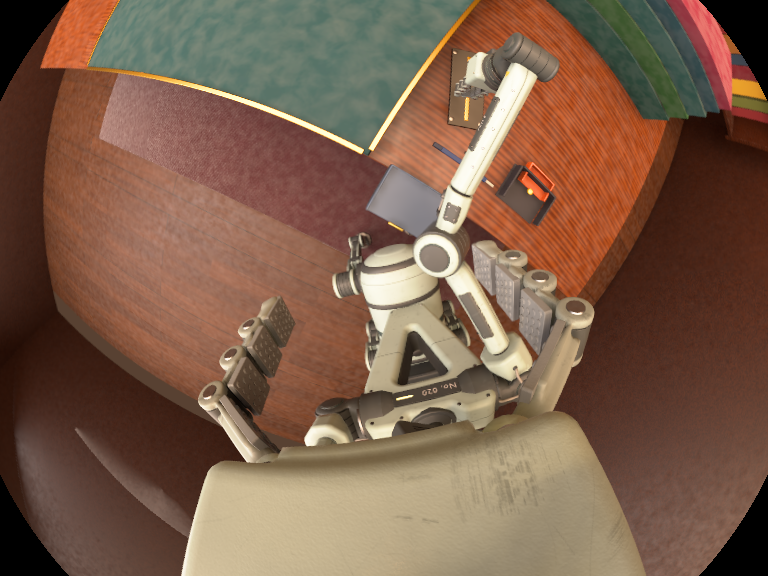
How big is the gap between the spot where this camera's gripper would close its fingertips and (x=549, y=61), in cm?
34.7

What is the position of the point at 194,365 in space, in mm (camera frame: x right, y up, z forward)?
(-1740, -712, 1843)

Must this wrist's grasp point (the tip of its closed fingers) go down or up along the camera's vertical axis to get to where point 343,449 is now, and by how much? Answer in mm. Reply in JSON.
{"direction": "down", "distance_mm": 35}

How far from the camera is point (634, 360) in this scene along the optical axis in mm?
1224

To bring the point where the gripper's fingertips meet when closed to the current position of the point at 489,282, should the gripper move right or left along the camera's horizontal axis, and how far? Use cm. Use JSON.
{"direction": "right", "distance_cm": 5.9}

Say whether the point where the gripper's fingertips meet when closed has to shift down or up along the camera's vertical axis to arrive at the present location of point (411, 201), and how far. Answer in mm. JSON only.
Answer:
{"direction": "up", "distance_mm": 197}

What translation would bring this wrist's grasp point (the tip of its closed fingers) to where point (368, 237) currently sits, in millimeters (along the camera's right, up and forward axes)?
(-81, 275, 1236)

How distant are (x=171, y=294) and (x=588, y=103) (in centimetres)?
256.5

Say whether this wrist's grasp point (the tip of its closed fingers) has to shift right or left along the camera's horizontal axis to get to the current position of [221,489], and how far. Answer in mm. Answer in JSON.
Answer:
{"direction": "left", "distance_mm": 30}

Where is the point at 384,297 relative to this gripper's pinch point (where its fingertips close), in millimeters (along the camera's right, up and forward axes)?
(5, -31, 657)

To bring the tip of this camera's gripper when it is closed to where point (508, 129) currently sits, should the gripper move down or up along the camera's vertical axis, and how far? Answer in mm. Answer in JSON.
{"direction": "up", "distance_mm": 210}

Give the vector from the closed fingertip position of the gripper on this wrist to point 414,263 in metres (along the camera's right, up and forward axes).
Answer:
(0.096, 0.073, 0.623)

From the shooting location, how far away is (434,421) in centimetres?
47.2

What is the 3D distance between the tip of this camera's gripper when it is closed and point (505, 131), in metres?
0.289

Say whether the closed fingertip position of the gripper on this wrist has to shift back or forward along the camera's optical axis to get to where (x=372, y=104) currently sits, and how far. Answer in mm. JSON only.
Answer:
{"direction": "forward", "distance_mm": 249}

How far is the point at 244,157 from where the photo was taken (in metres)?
1.139

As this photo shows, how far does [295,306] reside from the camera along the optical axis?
1.605m

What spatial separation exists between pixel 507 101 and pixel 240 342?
2.052 meters

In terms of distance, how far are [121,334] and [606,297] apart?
4.743 meters

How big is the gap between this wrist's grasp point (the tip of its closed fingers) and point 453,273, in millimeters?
293
